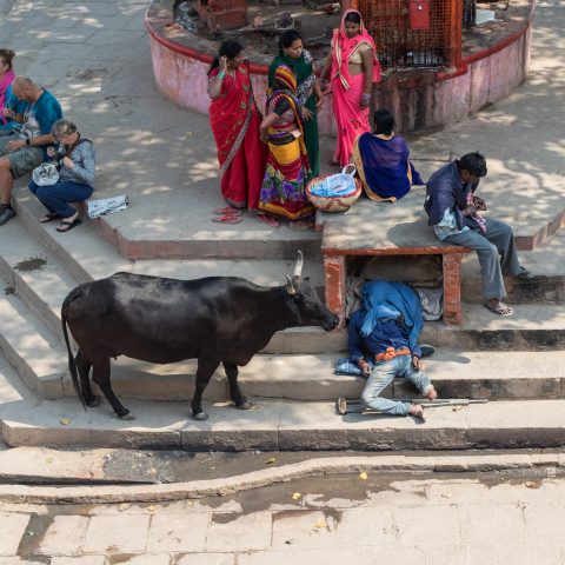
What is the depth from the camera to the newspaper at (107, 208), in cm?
2017.9
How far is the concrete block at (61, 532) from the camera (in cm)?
1579.2
